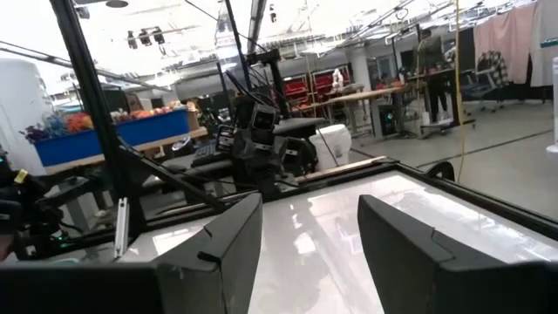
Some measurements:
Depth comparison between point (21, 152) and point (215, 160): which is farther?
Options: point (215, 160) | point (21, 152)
point (21, 152)
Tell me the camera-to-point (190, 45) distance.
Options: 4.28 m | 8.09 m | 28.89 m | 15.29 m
4.28 m
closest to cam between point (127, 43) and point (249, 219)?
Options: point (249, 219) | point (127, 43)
point (249, 219)
